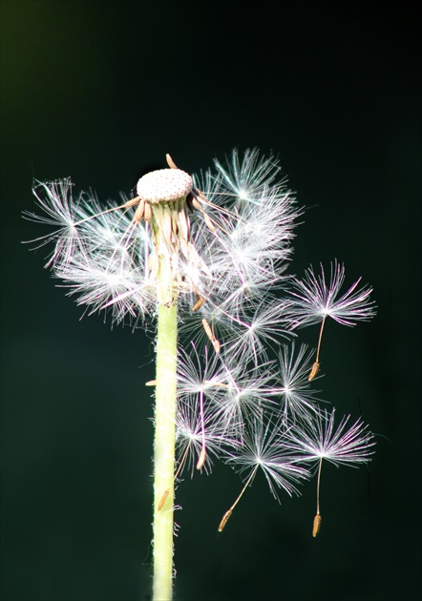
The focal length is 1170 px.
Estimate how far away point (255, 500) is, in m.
0.219
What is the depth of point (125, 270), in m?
0.170
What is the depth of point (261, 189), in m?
0.180
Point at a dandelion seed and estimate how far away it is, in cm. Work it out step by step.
Pixel: (331, 444)
Edge pixels: (288, 444), (374, 443)
Apparent size = sqrt((374 - 288)**2 + (444 - 443)**2) = 86 px
Actual size ~ 1.3 cm
Depth = focal length * actual size / apparent size = 1170 * 1.3 / 86 = 17.7 cm
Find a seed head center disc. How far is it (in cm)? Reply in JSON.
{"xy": [164, 185], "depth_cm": 15.7}
